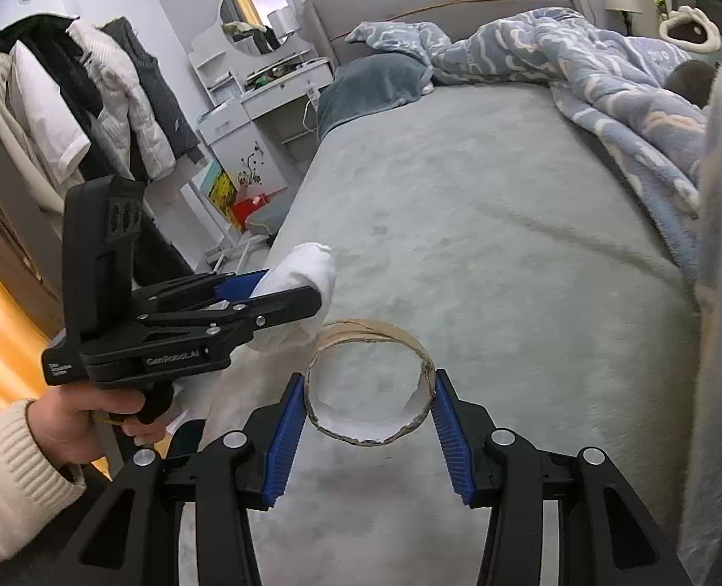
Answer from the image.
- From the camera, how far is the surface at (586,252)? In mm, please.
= 220
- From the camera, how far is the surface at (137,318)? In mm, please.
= 142
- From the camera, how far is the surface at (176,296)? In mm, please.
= 191
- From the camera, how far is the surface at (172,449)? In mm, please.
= 442
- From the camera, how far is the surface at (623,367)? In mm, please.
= 146
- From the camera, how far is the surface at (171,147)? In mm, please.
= 913
